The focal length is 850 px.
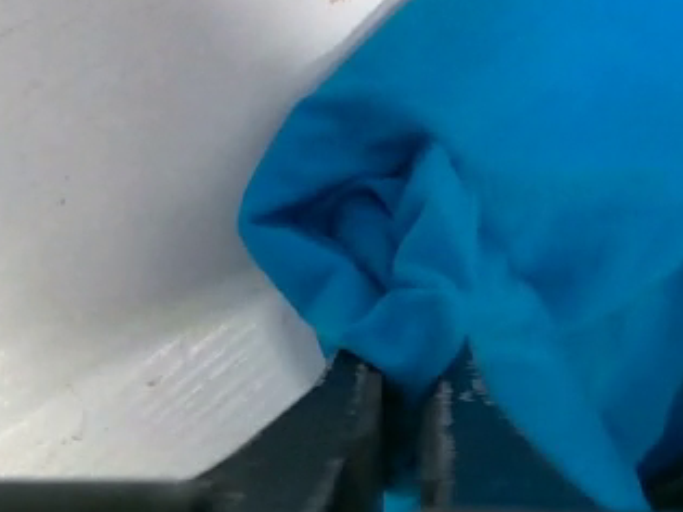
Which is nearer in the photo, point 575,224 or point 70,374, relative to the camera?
point 70,374

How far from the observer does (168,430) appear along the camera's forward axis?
0.170 meters

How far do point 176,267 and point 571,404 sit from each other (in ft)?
0.272

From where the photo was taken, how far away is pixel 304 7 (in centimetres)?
14.6

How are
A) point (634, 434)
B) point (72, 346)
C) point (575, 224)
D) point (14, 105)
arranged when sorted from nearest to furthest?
point (14, 105)
point (72, 346)
point (575, 224)
point (634, 434)

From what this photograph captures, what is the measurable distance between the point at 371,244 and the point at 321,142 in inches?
0.81

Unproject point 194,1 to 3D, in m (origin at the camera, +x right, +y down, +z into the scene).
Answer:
(-0.023, -0.041, 0.138)

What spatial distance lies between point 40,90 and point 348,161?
0.052 m

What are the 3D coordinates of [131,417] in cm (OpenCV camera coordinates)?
(-3.9, 3.0, 16.6)

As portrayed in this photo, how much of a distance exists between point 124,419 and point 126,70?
0.066 metres

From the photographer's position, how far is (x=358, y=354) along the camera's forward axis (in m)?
0.126

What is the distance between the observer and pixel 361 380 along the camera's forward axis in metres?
0.112

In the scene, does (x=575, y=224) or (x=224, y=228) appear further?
(x=575, y=224)

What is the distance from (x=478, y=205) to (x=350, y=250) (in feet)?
0.098

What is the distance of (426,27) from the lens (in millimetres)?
155

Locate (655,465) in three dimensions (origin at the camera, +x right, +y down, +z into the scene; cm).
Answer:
(8.7, 5.8, 22.6)

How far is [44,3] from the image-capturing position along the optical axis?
130 millimetres

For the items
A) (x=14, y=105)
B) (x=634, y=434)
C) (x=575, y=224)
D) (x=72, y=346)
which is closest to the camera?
(x=14, y=105)

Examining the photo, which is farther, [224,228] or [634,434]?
[634,434]

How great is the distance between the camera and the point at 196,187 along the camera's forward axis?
152 mm

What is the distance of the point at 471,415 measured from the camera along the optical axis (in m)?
0.099

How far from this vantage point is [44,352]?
6.03 inches

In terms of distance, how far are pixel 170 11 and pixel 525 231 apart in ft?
0.275
